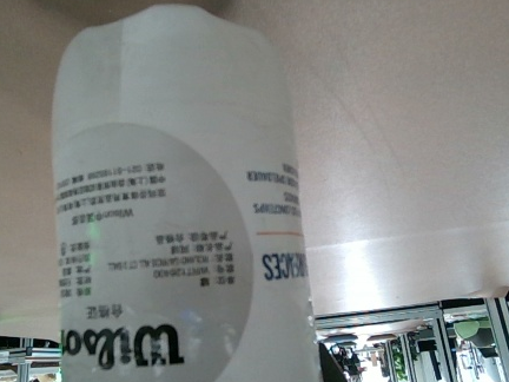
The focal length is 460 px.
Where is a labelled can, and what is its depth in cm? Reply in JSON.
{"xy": [190, 367], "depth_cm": 9.8}
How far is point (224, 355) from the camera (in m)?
0.100
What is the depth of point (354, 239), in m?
0.496
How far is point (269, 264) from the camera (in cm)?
11.0
